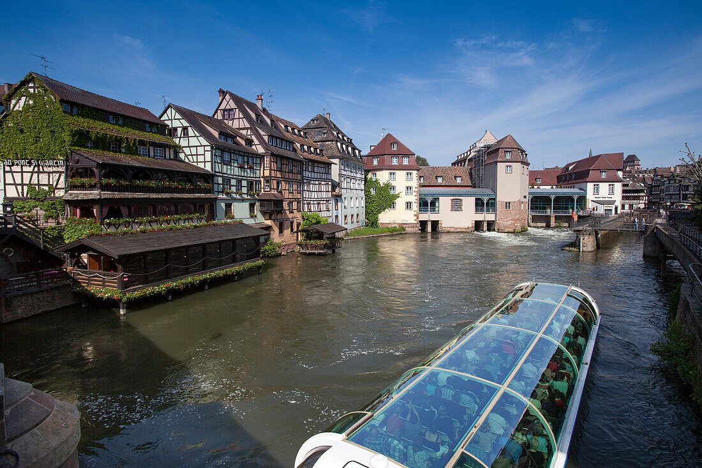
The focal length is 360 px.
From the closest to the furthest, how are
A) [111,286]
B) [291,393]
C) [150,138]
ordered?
[291,393]
[111,286]
[150,138]

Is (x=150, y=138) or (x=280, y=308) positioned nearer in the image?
(x=280, y=308)

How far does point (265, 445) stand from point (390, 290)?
13.9m

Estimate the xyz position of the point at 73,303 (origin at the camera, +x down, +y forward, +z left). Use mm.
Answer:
(3422, 17750, 13672)

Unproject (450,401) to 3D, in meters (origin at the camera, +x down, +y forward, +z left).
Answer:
(2.70, 5.81, -1.61)

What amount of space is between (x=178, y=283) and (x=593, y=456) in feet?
59.8

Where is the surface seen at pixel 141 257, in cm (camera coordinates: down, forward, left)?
(126, 1933, 1120)

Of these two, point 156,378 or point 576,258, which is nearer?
point 156,378

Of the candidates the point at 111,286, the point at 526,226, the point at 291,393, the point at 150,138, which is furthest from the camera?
the point at 526,226

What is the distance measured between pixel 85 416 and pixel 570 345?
12518 millimetres

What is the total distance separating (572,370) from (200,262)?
1938 cm

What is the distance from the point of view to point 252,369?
11781mm

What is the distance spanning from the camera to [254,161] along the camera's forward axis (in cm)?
3106

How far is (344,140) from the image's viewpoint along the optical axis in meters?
52.5

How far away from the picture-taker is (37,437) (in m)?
3.57

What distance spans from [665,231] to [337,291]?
77.1 ft

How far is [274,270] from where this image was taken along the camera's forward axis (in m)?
26.7

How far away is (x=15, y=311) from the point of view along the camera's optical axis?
1556 cm

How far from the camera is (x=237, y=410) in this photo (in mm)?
9516

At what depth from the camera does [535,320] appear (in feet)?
30.5

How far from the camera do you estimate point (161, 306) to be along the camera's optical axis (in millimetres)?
17969

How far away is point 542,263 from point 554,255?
15.0ft

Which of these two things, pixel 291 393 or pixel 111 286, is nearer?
pixel 291 393
